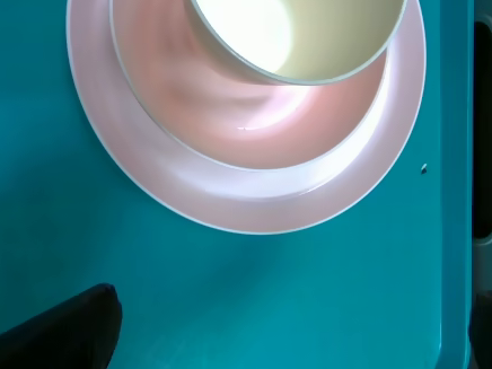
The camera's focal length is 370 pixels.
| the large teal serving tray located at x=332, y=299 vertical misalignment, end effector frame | down: 4 inches |
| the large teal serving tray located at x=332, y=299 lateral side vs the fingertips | right |
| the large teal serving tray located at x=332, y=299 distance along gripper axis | 4 inches |
